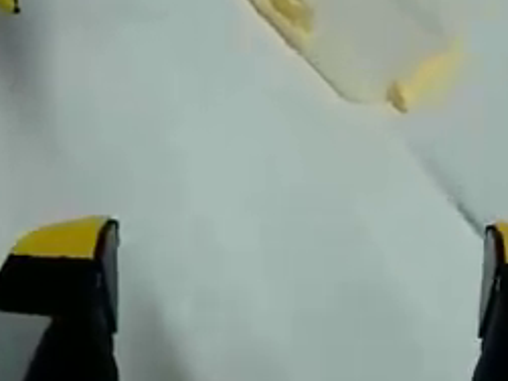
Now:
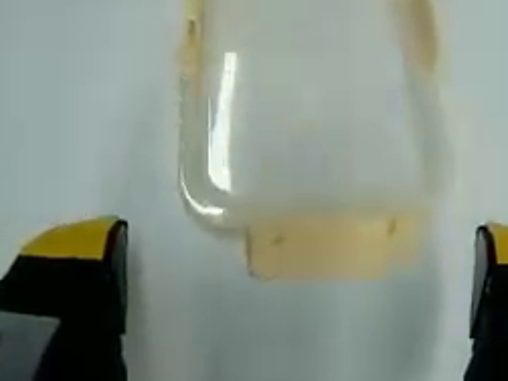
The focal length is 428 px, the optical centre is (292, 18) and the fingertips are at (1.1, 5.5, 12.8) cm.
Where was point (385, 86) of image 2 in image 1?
[386, 12]
